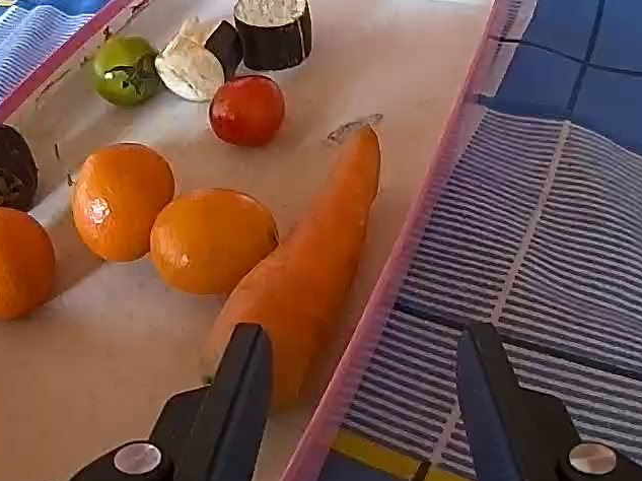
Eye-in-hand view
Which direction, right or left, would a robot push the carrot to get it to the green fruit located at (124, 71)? Left
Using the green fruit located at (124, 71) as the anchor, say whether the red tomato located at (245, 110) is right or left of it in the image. Right
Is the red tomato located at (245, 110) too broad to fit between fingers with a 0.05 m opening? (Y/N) N
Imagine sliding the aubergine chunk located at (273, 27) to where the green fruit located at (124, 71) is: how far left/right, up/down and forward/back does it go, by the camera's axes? Left: 0.064 m, down: 0.019 m and back: 0.010 m
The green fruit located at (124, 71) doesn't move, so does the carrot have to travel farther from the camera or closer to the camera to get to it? Farther
